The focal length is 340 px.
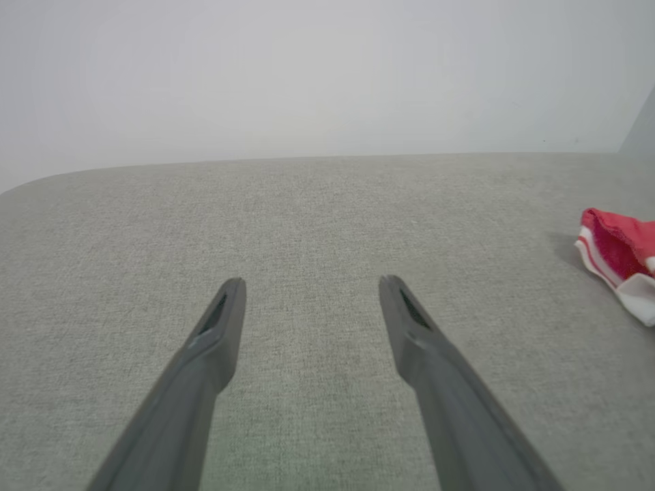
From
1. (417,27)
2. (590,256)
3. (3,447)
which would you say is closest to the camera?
(3,447)

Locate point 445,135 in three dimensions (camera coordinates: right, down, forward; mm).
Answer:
(210, -198, 599)

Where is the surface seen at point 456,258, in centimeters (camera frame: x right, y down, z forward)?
(9.2, 0.9, 24.3)

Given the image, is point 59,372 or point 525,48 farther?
point 525,48

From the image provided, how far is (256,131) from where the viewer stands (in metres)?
0.54

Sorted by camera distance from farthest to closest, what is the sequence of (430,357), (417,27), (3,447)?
(417,27)
(3,447)
(430,357)

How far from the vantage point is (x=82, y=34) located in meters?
0.43

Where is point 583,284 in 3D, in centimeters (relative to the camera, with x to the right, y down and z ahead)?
(17.1, 2.6, 22.8)

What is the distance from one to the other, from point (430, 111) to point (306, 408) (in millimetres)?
540

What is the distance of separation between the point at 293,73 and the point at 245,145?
0.14m

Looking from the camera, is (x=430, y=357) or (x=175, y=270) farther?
(x=175, y=270)

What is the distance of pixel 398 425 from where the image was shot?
0.16 metres

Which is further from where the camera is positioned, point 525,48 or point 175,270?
point 525,48

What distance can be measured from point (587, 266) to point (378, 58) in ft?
1.37

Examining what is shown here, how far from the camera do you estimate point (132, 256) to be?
0.25m

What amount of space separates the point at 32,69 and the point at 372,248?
559mm

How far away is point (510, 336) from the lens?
196mm

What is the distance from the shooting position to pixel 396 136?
58.5 cm

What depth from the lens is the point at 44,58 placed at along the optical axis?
0.44 m

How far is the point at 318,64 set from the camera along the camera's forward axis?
49.7 cm

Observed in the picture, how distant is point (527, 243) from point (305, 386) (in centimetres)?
19.7

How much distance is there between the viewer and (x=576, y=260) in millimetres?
245

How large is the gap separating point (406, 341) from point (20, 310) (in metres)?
0.26
